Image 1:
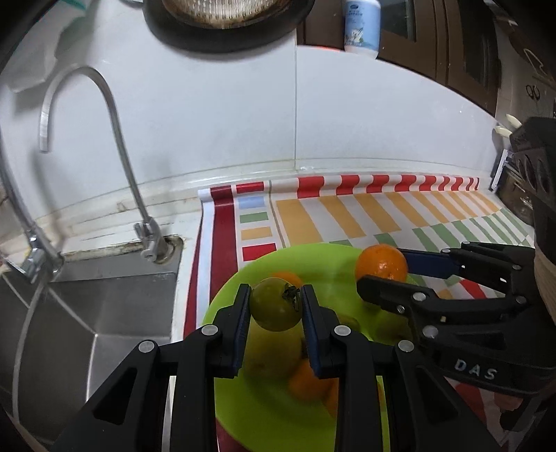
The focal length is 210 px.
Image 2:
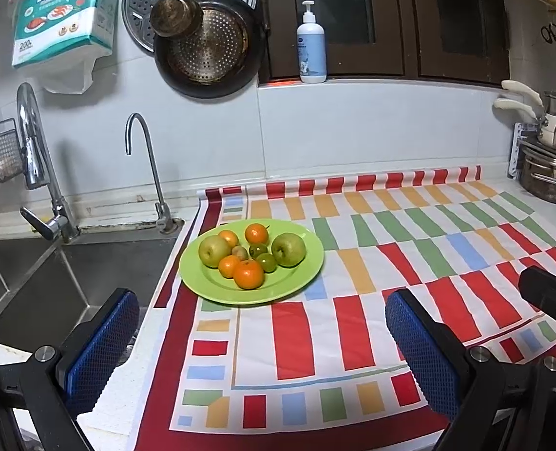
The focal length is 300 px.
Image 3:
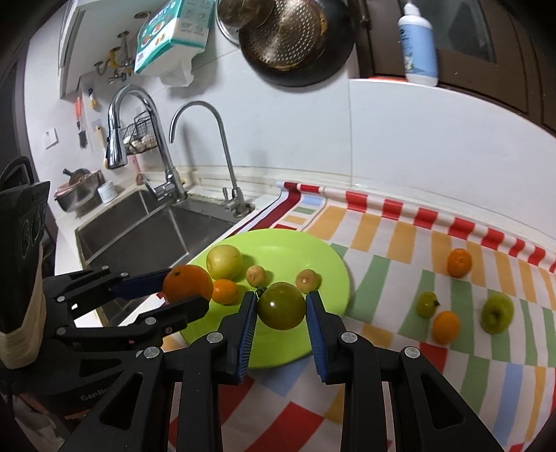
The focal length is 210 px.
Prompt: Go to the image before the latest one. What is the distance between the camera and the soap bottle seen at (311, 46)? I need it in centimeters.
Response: 54.4 centimeters

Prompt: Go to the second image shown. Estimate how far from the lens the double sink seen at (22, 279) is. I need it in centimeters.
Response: 46.0 centimeters

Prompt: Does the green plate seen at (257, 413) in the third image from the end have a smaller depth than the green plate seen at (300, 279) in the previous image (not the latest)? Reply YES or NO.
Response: YES

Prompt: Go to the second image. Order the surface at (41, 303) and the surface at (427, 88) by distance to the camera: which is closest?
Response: The surface at (41, 303)

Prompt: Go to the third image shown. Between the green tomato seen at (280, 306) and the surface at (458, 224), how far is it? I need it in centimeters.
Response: 34.9 centimeters

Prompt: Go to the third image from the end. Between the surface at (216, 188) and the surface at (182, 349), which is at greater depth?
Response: The surface at (216, 188)

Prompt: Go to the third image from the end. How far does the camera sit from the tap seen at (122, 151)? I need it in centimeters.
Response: 17.5 centimeters

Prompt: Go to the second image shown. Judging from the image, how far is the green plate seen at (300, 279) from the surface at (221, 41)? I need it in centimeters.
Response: 45.0 centimeters

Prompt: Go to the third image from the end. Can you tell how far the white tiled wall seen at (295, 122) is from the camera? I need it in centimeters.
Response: 28.6 centimeters

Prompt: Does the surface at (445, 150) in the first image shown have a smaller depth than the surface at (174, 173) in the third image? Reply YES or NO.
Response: YES

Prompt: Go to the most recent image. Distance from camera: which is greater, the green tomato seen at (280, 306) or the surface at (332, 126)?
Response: The surface at (332, 126)

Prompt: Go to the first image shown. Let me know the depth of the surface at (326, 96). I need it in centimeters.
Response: 26.4 centimeters

